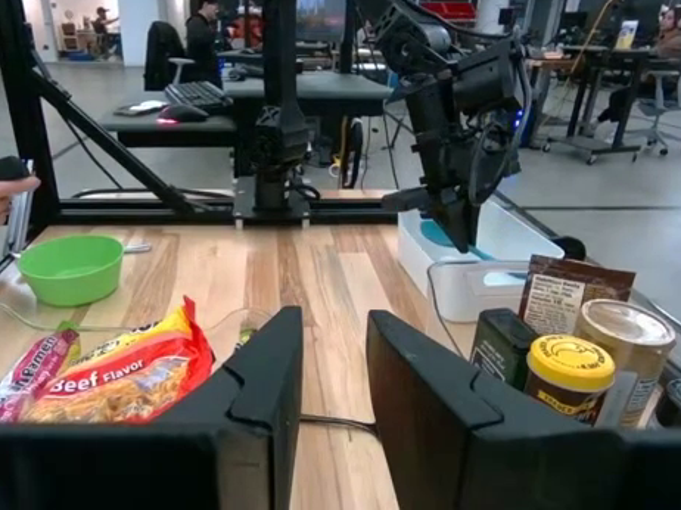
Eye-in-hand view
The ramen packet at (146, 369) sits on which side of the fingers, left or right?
left
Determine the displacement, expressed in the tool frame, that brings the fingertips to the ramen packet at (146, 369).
left by 3.8 inches / down by 4.3 inches / forward by 5.5 inches
